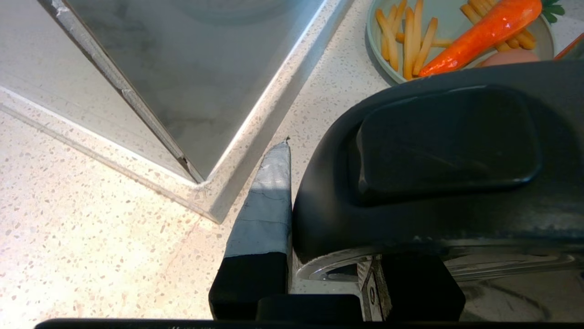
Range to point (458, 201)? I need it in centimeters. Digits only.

6.7

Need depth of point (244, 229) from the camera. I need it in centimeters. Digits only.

9.0

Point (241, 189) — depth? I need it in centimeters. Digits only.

27.6

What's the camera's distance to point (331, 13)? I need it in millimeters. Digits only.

317

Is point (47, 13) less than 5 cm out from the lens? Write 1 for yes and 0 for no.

0

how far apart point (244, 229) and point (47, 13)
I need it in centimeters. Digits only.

9.3

